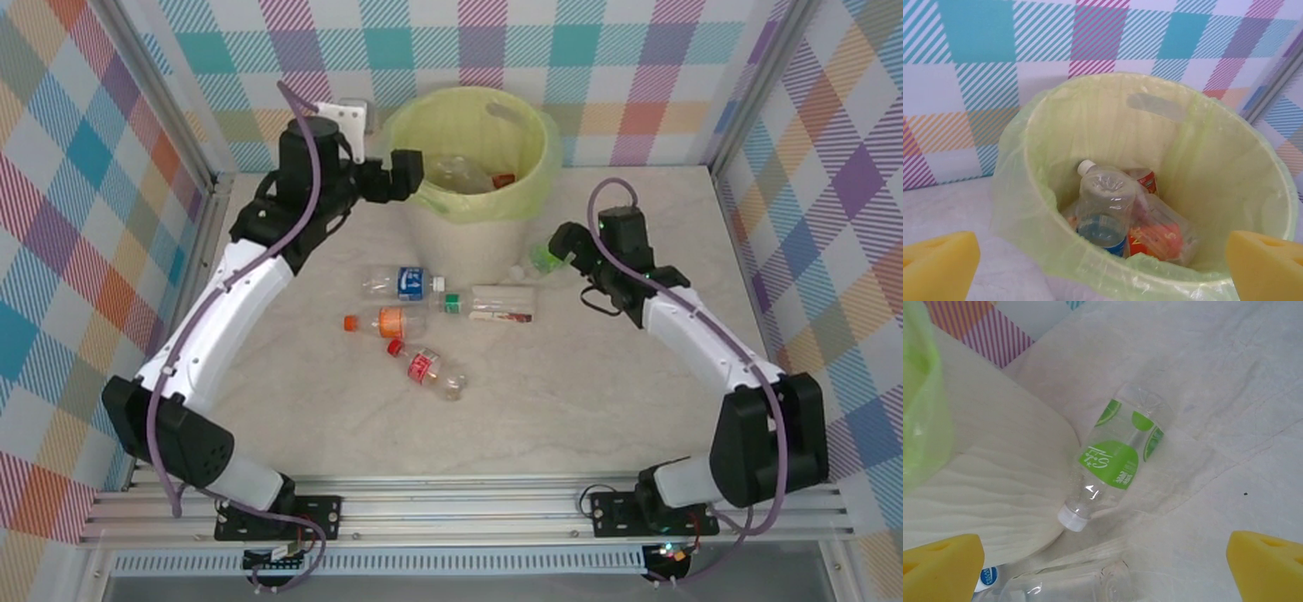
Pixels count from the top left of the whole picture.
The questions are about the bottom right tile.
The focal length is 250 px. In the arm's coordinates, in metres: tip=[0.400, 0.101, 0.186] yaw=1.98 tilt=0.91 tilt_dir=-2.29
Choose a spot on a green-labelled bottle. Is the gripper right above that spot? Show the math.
Green-labelled bottle: pixel (1118, 454)
Going straight down, the gripper lands at: (1190, 540)
Error right in the picture ≈ -0.044 m
Error up in the picture ≈ 0.076 m
Picture right, in the arm's axes = (cos(yaw), sin(yaw)) = (cos(1.98), sin(1.98)) = (-0.398, 0.917)
Picture up, in the arm's axes = (-sin(yaw), cos(yaw)) = (-0.917, -0.398)
Move = error right × picture right + error up × picture up = -0.044 × (-0.398, 0.917) + 0.076 × (-0.917, -0.398) = (-0.052, -0.071) m
Target = tip + move = (0.400, 0.101) + (-0.052, -0.071) = (0.348, 0.030) m
Distance to move = √((-0.052)² + (-0.071)²) = 0.088 m
Lined up (within 0.02 m)? 0.088 ≥ 0.02, so no
